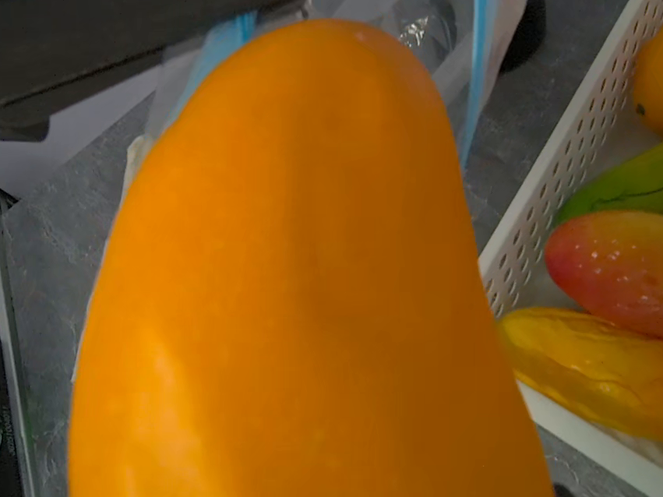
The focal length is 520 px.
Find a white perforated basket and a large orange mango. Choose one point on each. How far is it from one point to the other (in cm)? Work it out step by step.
White perforated basket: at (629, 52), depth: about 31.5 cm
Large orange mango: at (308, 335), depth: about 6.0 cm
Offset in the image plane: about 21.3 cm
Depth offset = 31.5 - 6.0 = 25.5 cm
Straight-line distance = sqrt(offset in the image plane^2 + depth offset^2) = sqrt(21.3^2 + 25.5^2) = 33.2 cm
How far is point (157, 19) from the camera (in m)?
0.09
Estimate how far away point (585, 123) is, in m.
0.30
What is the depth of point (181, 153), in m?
0.07
